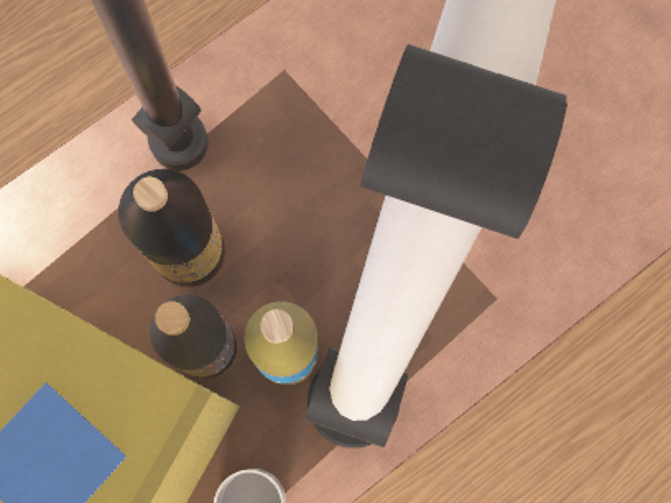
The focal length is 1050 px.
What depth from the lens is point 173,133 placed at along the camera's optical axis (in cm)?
118.8

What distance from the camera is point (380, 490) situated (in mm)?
2036

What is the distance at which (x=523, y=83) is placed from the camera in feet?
1.828

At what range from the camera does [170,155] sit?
128.1 cm

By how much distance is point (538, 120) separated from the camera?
53.3 centimetres

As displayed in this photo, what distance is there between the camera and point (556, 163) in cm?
132.4

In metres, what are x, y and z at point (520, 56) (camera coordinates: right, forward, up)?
(0.102, 0.574, 0.108)

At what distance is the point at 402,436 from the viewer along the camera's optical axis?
1.259 m

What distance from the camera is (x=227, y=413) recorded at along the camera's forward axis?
1.165 m

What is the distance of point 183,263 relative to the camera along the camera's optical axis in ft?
3.722

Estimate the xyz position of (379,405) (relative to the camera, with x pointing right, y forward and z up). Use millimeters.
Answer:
(44, 1052, -153)
